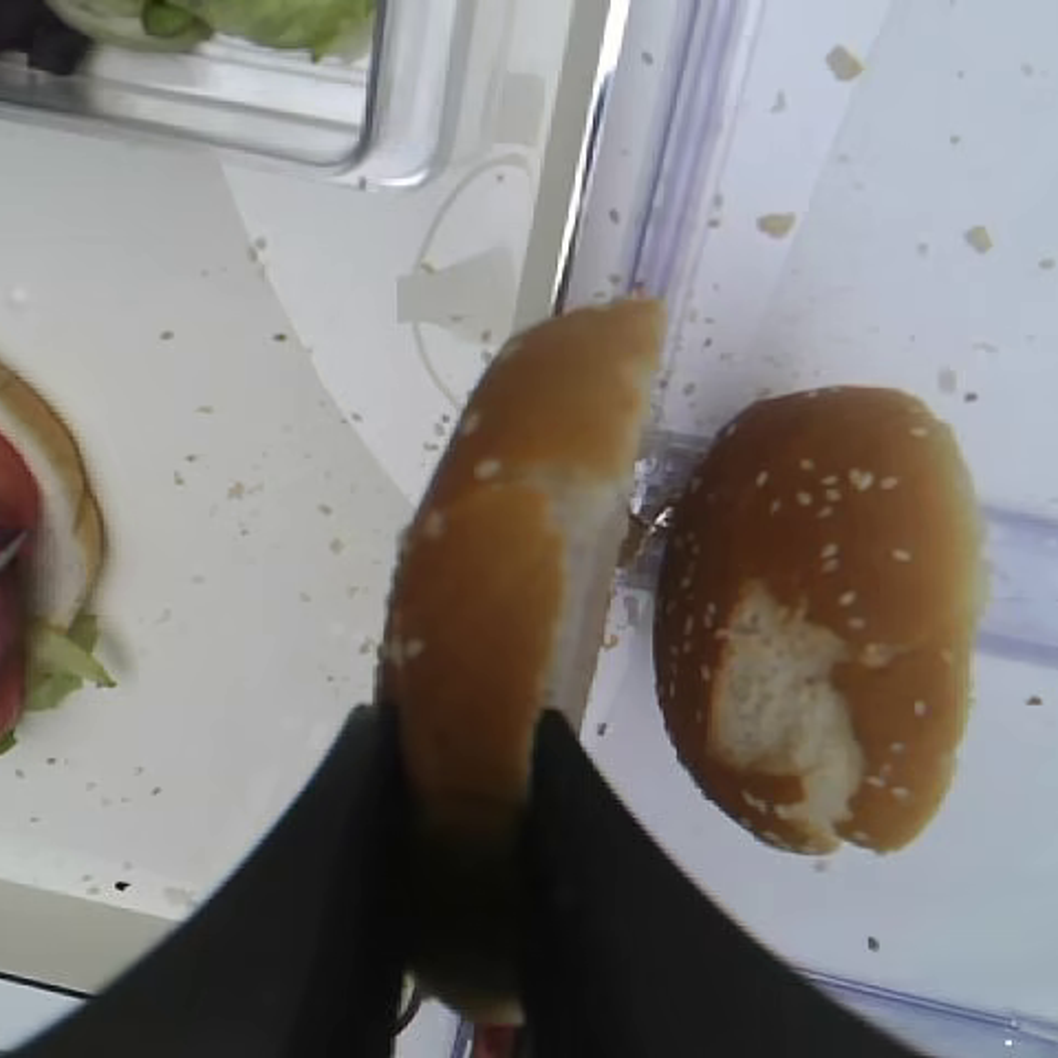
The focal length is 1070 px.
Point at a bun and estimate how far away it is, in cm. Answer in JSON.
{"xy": [821, 567], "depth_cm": 17.7}
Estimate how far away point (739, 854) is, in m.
0.282
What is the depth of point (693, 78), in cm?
22.3
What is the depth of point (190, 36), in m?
0.223
